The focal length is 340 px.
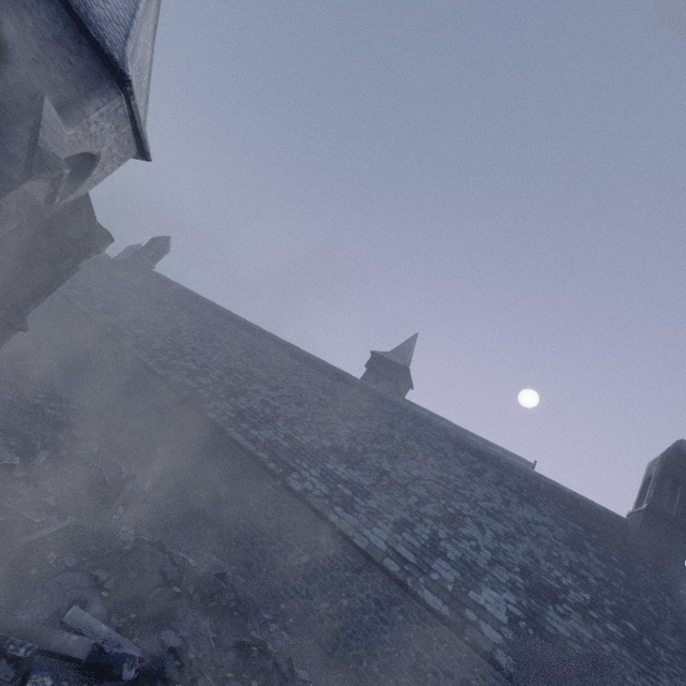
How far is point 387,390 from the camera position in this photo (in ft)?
103

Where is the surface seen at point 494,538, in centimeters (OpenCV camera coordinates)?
(484, 624, 1094)

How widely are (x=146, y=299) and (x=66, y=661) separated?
81.2 feet

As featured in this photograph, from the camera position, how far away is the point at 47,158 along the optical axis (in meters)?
6.09

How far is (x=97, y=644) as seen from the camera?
4551mm

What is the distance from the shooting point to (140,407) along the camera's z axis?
15.2 m

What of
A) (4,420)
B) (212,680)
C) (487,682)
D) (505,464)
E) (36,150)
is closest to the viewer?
(212,680)

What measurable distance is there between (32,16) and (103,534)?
934 centimetres

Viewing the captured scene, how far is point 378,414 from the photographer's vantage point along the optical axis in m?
17.0

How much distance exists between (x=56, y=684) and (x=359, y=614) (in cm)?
702

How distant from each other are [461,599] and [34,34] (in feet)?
48.4

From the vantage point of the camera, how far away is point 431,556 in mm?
9797

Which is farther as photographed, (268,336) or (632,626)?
(268,336)

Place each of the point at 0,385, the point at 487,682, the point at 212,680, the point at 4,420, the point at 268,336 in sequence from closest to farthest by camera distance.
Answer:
the point at 212,680, the point at 487,682, the point at 4,420, the point at 0,385, the point at 268,336

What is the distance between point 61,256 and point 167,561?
25.0ft

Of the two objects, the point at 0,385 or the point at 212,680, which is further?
the point at 0,385

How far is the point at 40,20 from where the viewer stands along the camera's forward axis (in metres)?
5.84

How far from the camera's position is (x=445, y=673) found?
310 inches

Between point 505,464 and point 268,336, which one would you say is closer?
point 505,464

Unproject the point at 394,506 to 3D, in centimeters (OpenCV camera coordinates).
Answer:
(171, 538, 1130)

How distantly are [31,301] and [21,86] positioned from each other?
4.65 m

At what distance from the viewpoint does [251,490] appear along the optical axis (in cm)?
1161

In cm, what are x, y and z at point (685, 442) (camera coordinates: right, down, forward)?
(1399, 405, 1402)
